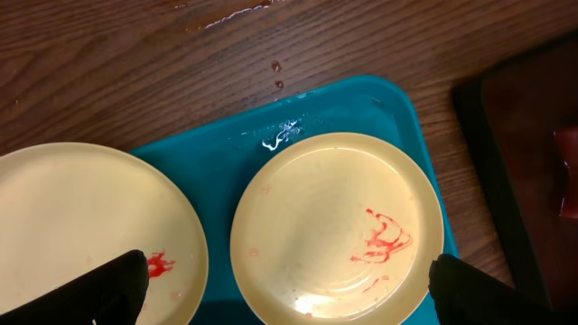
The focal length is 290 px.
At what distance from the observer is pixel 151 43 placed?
0.801ft

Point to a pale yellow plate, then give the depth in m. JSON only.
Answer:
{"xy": [81, 217], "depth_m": 0.236}

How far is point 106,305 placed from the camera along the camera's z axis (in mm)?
75

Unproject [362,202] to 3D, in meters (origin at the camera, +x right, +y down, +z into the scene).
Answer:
(0.066, 0.036, 0.268)

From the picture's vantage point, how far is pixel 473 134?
0.264 metres

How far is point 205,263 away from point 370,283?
15.2 centimetres

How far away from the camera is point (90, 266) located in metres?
0.241

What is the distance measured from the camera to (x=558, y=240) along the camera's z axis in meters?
0.294

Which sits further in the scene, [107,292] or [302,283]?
[302,283]

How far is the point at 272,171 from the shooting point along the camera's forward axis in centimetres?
25.1

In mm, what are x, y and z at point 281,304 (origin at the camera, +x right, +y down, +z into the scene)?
(-8, 128, 264)

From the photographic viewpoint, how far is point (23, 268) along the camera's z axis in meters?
0.235

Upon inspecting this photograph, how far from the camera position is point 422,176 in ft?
0.846

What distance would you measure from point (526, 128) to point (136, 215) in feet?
1.202

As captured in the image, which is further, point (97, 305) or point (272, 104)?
point (272, 104)

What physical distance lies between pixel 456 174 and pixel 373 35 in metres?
0.154

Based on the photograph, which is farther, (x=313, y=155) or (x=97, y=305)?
(x=313, y=155)

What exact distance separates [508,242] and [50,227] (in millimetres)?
406
